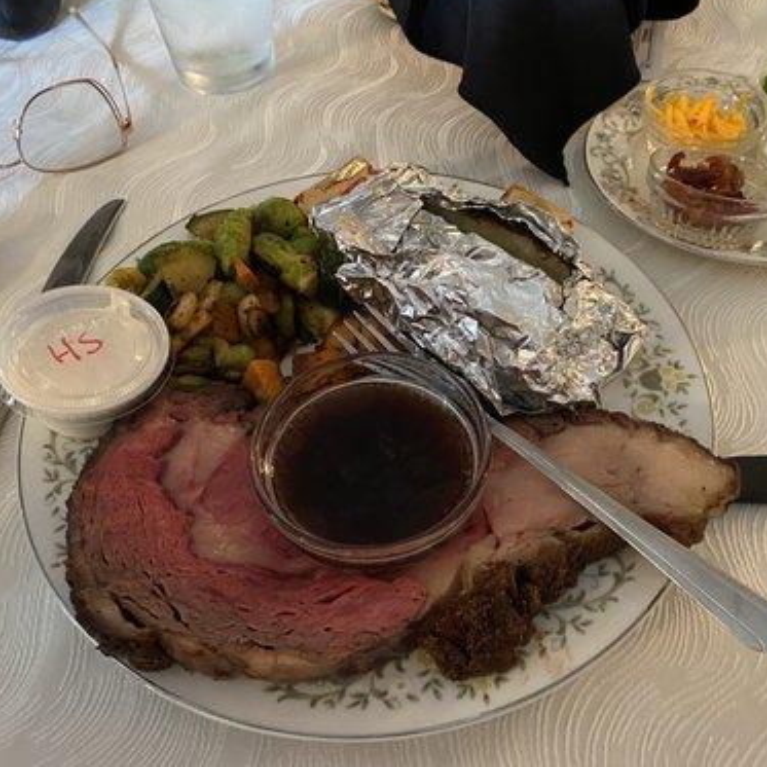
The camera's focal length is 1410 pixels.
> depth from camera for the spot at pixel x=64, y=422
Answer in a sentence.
From where the picture was taken, the spot at pixel x=64, y=422 is about 58.3 cm away.
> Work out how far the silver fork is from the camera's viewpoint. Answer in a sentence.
Along the camera's viewing axis, the silver fork is 52.2 cm out.
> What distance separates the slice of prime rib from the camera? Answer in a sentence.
From where the picture was taken, the slice of prime rib is about 51.3 cm away.
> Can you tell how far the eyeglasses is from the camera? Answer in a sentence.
By my estimate, the eyeglasses are 76.8 cm from the camera.
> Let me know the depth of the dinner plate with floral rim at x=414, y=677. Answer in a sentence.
The range from the camera to the dinner plate with floral rim at x=414, y=677 is 51.7 cm.
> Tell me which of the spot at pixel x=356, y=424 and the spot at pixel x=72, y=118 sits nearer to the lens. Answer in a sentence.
The spot at pixel x=356, y=424 and the spot at pixel x=72, y=118 differ in depth, and the closer of them is the spot at pixel x=356, y=424.
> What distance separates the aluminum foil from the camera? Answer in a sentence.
In this image, the depth of the aluminum foil is roughly 58.3 cm.
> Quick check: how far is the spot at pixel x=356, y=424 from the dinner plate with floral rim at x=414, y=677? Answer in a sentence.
The distance of the spot at pixel x=356, y=424 from the dinner plate with floral rim at x=414, y=677 is about 10.9 cm.
